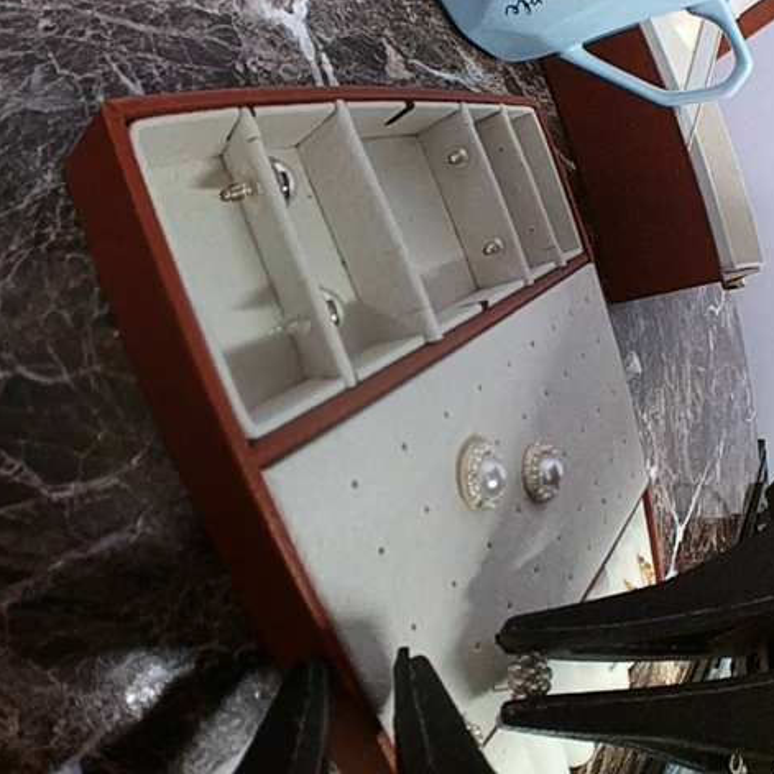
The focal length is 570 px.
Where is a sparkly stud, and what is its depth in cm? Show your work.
Pixel: (482, 470)
Opposite edges: (482, 439), (482, 510)
Span in pixels = 510 - 439 = 71 px
True span ≈ 1.5 cm
Depth = focal length * true span / span in pixels = 570 * 1.5 / 71 = 12.0 cm
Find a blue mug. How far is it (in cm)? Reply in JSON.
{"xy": [518, 22], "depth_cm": 17.2}
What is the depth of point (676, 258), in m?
0.218
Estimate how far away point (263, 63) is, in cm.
12.5
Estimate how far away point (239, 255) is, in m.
0.106
